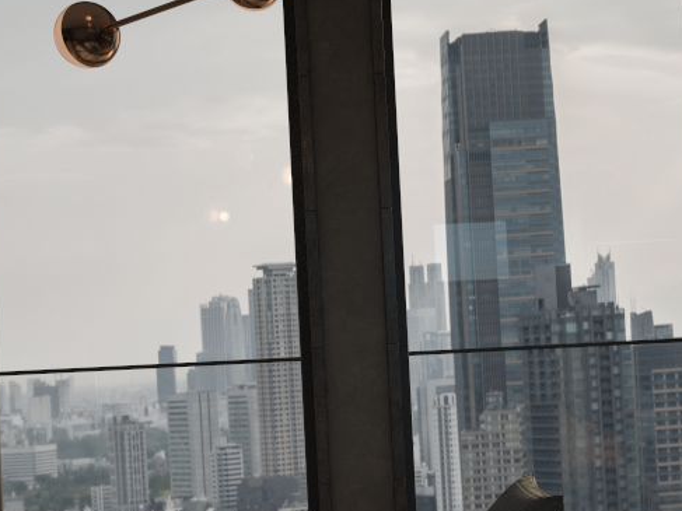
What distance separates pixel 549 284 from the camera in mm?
5764

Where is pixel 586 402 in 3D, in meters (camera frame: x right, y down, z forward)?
(1.15, 0.69, 5.71)

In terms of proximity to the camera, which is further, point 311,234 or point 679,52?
point 679,52

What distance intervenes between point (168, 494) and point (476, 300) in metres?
1.69

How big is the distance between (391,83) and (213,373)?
5.16ft

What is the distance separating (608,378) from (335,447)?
1341 mm

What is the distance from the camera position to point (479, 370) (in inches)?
225

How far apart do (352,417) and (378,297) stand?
1.79 feet

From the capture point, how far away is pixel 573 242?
5.78 m

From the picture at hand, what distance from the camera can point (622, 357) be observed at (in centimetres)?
573

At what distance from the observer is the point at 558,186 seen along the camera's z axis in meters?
5.81

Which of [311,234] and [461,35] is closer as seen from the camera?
[311,234]

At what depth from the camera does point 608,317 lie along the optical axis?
5.75m

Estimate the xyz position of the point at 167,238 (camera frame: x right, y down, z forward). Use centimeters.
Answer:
(-80, -7, 577)

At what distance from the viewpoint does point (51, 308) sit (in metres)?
5.74

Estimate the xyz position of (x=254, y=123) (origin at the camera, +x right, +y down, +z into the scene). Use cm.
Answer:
(-40, -60, 583)

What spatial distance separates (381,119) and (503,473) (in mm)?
1717

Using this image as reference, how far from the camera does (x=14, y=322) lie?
573 centimetres

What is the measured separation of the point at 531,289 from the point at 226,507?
1.74m

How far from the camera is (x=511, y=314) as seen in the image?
5.75 metres
